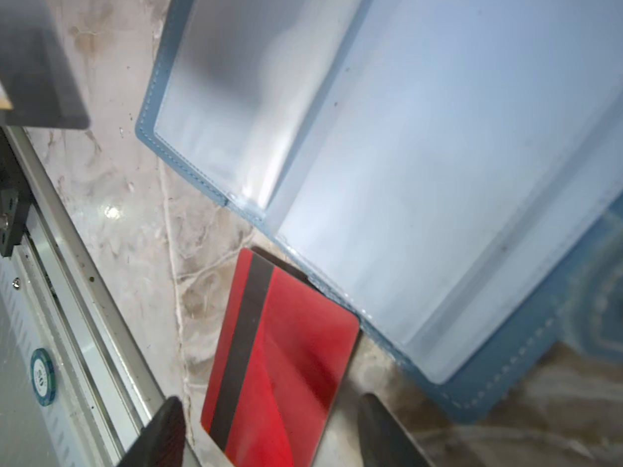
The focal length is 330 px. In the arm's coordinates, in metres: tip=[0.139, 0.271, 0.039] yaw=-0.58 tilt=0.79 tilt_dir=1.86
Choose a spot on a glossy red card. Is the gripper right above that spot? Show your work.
Glossy red card: at (281, 365)
Going straight down, the gripper lands at: (319, 381)
Offset right in the picture ≈ -0.016 m
Offset up in the picture ≈ 0.001 m
Picture right, in the arm's axes = (cos(yaw), sin(yaw)) = (cos(-0.58), sin(-0.58)) = (0.836, -0.548)
Picture up, in the arm's axes = (-sin(yaw), cos(yaw)) = (0.548, 0.836)
Move = offset right × picture right + offset up × picture up = -0.016 × (0.836, -0.548) + 0.001 × (0.548, 0.836) = (-0.013, 0.010) m
Target = tip + move = (0.139, 0.271) + (-0.013, 0.010) = (0.126, 0.281) m
Length of the move = √((-0.013)² + 0.010²) = 0.016 m
Lined up (within 0.02 m)? 0.016 < 0.02, so yes
